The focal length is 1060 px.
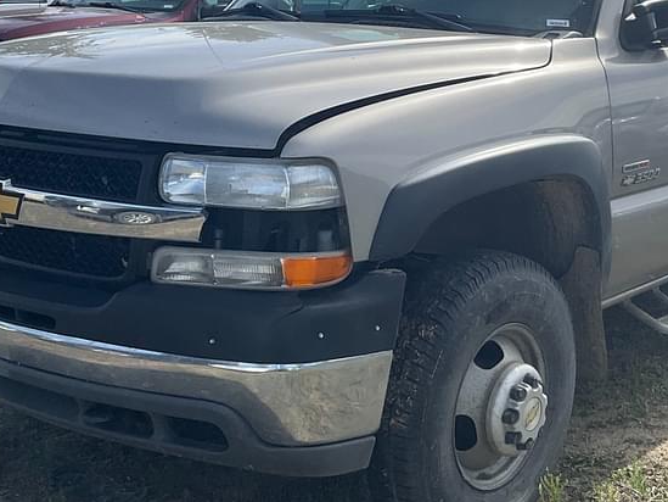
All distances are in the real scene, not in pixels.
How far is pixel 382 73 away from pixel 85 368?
1.07 meters

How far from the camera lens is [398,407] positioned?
277cm

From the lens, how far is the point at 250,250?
2.53 metres

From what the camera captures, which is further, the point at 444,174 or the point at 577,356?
the point at 577,356

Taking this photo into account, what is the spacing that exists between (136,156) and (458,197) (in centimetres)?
82

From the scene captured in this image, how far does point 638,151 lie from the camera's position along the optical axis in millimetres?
3534

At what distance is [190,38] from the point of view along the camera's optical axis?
3.30 metres

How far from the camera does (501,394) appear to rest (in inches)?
119

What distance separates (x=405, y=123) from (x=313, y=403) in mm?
734

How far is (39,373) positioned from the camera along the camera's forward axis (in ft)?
9.22

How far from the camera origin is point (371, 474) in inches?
113

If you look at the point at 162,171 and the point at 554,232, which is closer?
the point at 162,171

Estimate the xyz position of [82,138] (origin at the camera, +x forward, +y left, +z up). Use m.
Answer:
(2.72, 0.63, 0.28)

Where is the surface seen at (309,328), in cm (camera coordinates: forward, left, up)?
(251, 5, -18)

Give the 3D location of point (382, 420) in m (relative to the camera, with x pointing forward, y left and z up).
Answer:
(2.78, -0.13, -0.44)

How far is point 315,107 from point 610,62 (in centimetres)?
128

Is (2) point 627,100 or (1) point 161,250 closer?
(1) point 161,250

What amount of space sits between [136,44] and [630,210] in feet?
5.57

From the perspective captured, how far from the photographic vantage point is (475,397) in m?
3.01

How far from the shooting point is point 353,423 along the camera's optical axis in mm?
2677

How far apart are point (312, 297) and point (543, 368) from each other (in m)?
0.99
